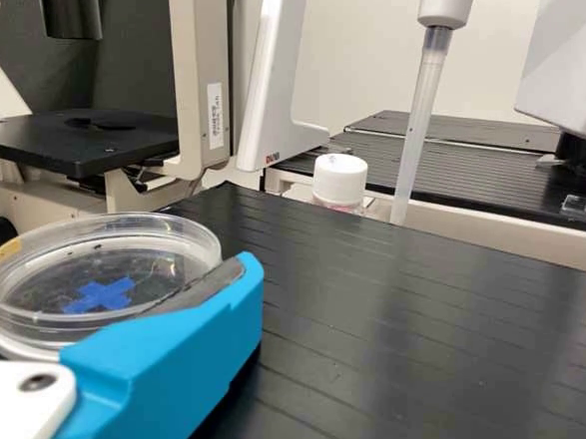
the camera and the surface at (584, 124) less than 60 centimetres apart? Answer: Yes.
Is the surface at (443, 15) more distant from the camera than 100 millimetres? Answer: Yes.
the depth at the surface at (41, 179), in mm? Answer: Roughly 477 millimetres.
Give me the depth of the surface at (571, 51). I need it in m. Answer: Roughly 0.436 metres.
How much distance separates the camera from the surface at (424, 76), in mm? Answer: Roughly 319 millimetres.
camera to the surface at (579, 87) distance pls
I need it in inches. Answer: Roughly 16.1 inches.
